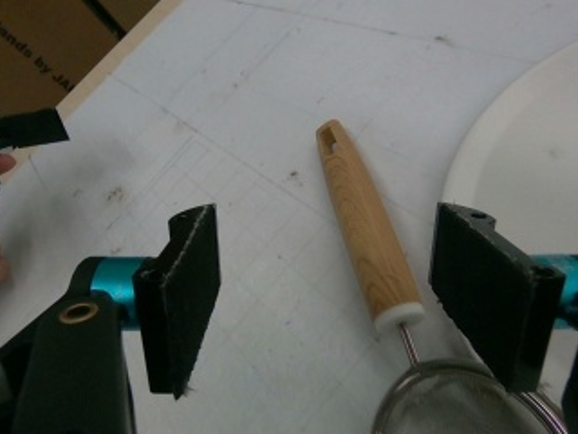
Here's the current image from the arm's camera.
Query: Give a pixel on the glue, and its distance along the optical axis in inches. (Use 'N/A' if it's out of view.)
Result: N/A
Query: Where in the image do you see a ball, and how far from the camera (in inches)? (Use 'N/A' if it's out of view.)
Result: N/A
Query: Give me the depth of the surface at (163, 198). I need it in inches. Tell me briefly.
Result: That's 10.9in.
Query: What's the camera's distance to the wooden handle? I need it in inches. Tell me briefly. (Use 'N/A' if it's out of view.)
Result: Roughly 6.8in.
